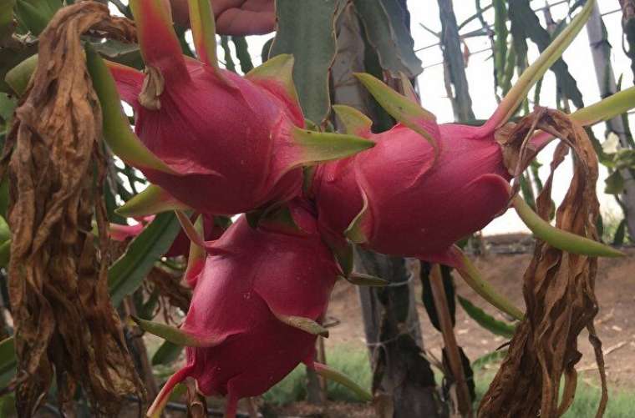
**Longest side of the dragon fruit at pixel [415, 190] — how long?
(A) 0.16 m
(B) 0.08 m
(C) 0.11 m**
(C)

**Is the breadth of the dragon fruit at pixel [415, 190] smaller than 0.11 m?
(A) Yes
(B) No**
(A)

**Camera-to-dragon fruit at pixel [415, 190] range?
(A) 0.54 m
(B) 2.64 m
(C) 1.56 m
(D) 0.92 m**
(A)

